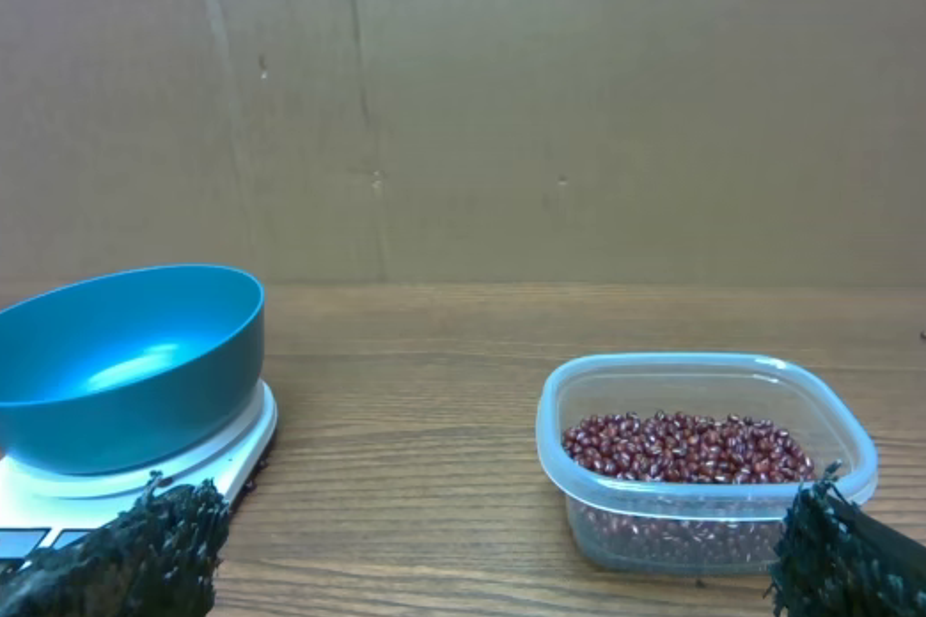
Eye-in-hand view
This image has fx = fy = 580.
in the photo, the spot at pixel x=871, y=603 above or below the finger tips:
Below
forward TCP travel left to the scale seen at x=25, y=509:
16.5cm
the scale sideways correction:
Left 26.7cm
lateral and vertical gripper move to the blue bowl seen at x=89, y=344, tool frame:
Left 28.9cm / down 11.6cm
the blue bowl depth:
39.1cm
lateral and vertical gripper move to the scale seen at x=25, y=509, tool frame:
Left 26.7cm / down 16.2cm
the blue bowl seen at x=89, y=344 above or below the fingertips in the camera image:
Above
